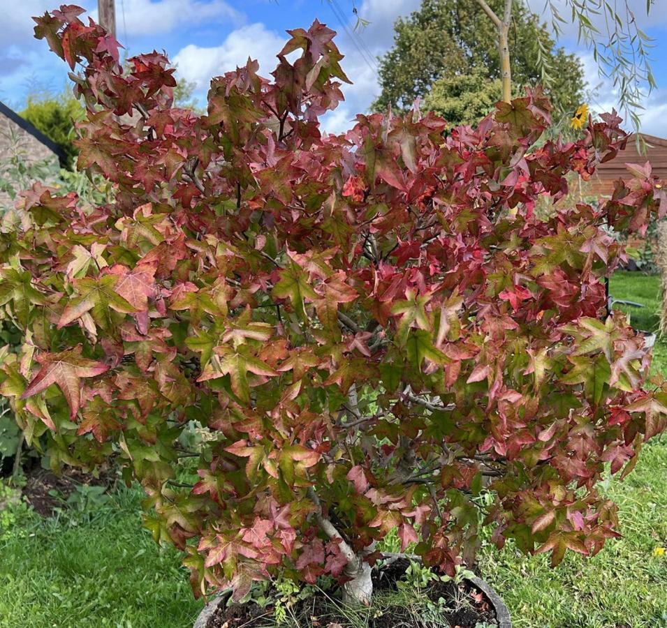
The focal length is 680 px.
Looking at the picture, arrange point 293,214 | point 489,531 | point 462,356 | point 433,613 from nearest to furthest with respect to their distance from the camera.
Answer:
point 462,356, point 293,214, point 433,613, point 489,531

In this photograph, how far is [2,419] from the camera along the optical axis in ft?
12.1

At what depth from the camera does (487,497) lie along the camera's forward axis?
11.3ft

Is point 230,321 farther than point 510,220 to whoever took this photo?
No

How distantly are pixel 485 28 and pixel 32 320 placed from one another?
2841 cm

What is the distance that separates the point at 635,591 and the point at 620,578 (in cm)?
11

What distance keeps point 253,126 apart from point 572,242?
757 millimetres

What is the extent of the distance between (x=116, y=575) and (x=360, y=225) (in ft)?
7.59

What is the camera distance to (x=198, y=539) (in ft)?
6.11

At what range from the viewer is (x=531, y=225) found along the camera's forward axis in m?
1.85

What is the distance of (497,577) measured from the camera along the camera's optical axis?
117 inches

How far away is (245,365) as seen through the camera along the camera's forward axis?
121 centimetres

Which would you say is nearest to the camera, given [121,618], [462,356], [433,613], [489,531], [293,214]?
[462,356]

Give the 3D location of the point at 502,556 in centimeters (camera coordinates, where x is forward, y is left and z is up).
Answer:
(313, -78, -113)

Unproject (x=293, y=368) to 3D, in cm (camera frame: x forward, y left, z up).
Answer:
(134, 8, -11)

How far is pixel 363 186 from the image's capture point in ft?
5.25

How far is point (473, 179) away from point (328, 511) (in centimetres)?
111

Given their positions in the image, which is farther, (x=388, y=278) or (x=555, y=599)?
(x=555, y=599)

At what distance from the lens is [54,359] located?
1.21 metres

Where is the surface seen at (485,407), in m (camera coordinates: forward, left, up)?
(1.46, -0.33, -0.20)

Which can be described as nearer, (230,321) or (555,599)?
(230,321)

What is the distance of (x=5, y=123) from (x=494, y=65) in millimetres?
19851

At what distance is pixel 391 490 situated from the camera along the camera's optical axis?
68.7 inches
